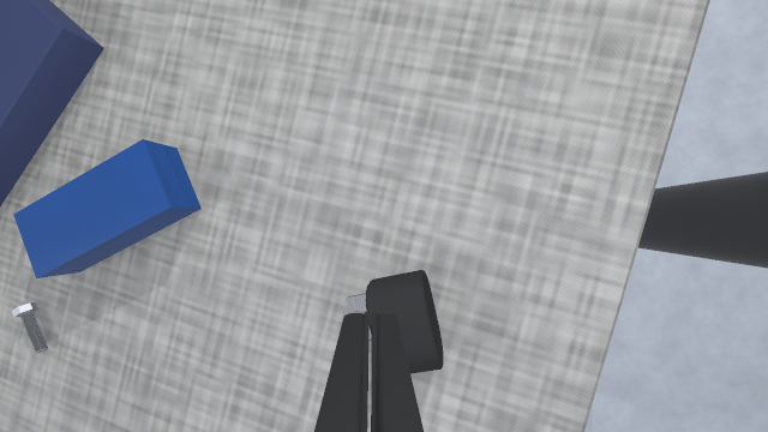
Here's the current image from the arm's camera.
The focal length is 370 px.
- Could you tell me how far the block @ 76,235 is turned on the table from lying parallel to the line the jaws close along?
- 25 degrees
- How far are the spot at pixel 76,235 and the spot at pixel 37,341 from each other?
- 8.1 centimeters
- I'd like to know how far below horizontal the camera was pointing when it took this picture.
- 79 degrees
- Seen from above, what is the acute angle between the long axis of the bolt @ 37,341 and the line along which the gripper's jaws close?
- 60 degrees
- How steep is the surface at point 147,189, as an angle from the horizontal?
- 0 degrees
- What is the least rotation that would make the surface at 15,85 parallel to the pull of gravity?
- 89 degrees
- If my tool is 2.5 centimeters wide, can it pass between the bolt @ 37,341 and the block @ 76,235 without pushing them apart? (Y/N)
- Y
